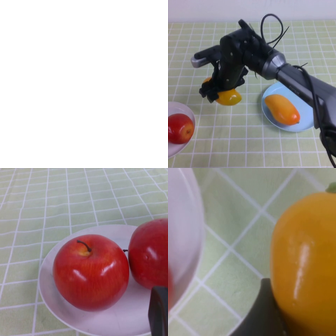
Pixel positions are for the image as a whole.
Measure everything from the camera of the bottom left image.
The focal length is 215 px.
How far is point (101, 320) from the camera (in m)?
0.236
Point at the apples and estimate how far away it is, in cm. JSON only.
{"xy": [91, 271], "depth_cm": 19.9}
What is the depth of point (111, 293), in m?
0.205
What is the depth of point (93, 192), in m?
0.469
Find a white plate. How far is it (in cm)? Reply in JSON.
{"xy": [90, 321], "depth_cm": 23.6}
